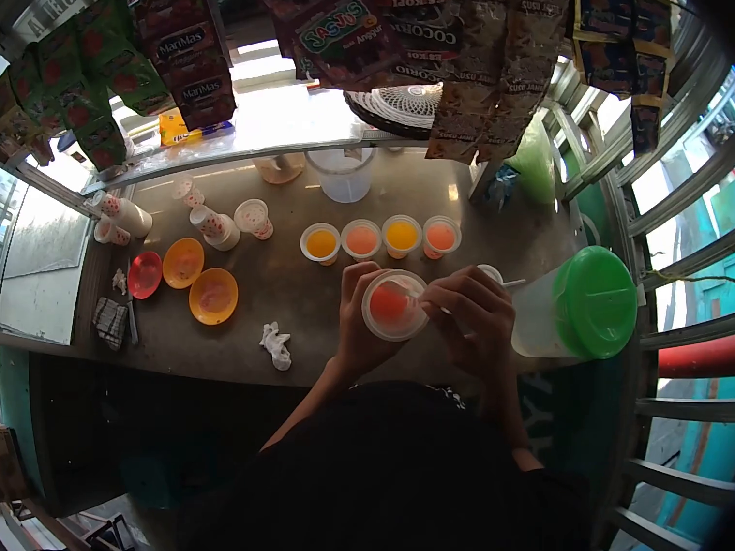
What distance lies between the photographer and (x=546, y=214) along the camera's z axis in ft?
2.077

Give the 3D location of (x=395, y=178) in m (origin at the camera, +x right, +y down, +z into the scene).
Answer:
(0.066, -0.219, 0.649)

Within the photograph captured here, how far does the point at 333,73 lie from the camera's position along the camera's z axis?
8.49 inches

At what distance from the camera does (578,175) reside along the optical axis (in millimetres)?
551

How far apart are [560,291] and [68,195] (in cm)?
101.0

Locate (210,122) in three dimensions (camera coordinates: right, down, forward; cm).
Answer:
(-19.2, -19.7, 30.1)

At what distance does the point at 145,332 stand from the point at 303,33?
0.697m

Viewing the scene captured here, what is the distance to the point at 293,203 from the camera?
0.642 m

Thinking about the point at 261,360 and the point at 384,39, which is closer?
the point at 384,39

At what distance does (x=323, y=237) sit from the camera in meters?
0.528

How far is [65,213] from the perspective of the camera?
55.5 cm

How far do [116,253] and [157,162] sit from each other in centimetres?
37.3

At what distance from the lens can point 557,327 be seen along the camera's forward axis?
34.8 cm

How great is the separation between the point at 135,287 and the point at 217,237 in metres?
0.289

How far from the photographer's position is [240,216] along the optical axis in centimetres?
55.9

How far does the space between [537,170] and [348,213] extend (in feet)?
1.405

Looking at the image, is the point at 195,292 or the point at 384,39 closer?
the point at 384,39

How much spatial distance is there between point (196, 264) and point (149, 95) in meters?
0.456

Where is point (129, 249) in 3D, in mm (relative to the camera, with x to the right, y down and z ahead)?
(-654, -77, 627)

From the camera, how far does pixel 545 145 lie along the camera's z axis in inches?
19.84
